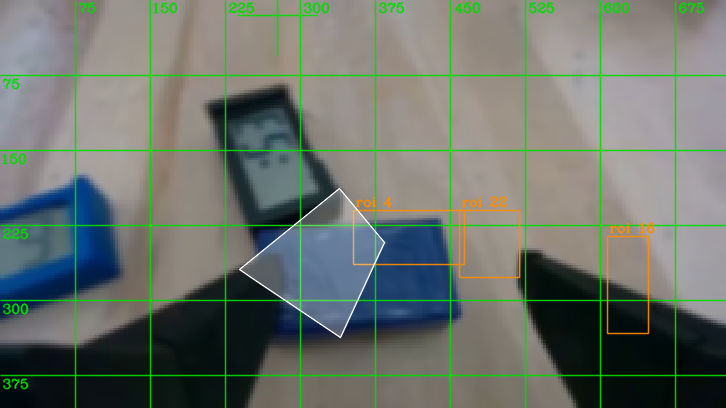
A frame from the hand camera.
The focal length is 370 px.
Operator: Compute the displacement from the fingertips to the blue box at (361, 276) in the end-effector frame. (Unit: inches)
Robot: 0.5 inches to the left, 0.2 inches down and 0.1 inches forward
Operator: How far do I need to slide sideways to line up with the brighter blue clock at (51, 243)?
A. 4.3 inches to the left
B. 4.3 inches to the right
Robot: A
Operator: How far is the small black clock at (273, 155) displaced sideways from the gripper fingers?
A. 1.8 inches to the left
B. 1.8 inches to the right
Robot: A
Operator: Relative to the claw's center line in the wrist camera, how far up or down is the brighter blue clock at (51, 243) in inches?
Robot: 0.2 inches up
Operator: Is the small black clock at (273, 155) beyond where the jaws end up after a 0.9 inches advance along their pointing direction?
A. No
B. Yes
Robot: B
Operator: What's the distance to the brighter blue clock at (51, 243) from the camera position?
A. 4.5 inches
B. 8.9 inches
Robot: A
